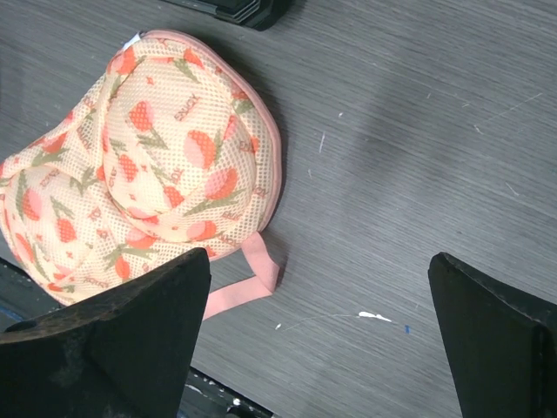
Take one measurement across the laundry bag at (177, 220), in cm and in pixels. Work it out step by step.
Physical span: about 22.0 cm
Edge pixels: (72, 110), (252, 299)
Span in the image = sqrt((252 - 72)^2 + (299 - 110)^2) = 261 px
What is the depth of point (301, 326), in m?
0.336
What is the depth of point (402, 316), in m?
0.308
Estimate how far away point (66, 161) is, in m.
0.313
